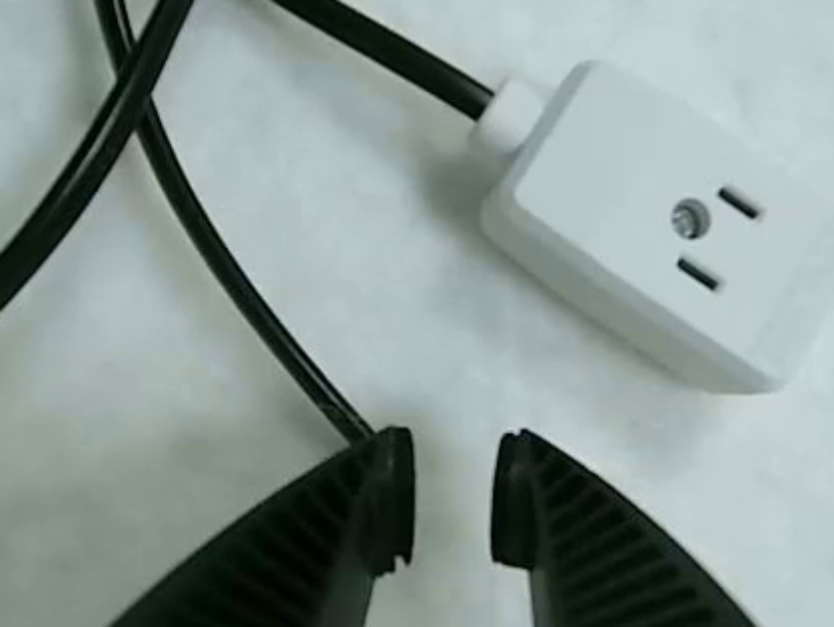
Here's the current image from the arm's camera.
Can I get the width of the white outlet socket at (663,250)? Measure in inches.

Roughly 1.5 in.

